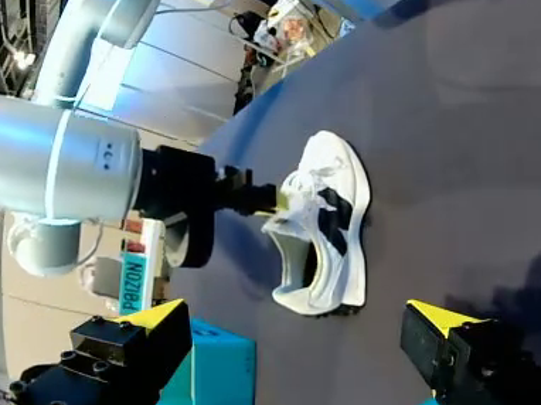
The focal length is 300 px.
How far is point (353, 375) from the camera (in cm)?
37.5
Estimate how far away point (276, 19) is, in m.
2.296
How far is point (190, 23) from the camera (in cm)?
248.8
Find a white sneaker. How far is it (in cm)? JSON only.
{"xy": [315, 235], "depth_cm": 38.3}
